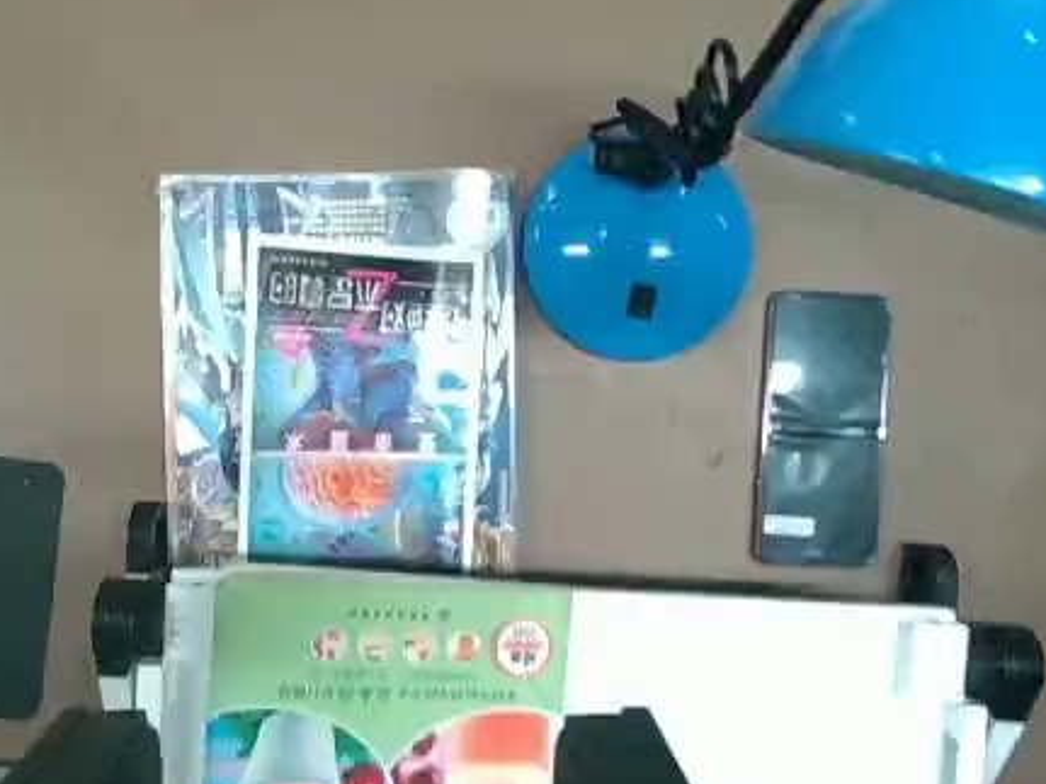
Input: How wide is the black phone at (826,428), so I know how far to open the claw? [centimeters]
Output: 8 centimeters
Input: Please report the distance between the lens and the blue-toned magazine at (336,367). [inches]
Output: 22 inches
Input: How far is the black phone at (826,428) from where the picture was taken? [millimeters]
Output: 574 millimeters
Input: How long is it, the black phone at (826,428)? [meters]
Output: 0.17 meters
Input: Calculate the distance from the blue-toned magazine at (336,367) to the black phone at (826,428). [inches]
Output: 12 inches
